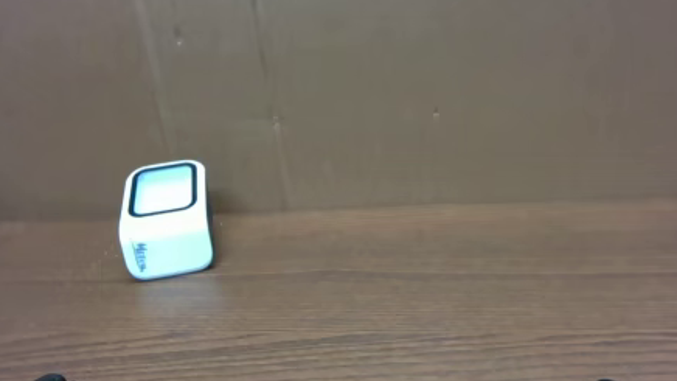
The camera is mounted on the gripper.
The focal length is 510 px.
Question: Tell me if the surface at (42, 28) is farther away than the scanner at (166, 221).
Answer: yes

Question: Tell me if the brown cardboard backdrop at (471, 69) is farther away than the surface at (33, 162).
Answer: no

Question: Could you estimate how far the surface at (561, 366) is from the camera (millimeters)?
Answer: ~349 mm

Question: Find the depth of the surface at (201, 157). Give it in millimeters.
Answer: ~656 mm

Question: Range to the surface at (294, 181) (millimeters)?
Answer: ~648 mm

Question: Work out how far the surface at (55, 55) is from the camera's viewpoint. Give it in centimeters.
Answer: ~63.3 cm

